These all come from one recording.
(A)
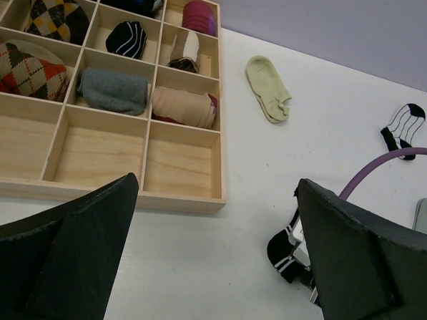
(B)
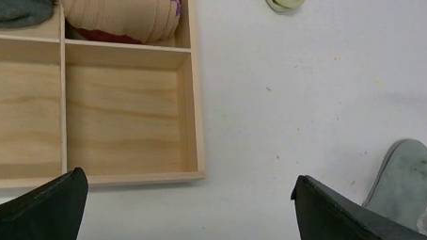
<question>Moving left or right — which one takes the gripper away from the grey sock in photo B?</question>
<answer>left</answer>
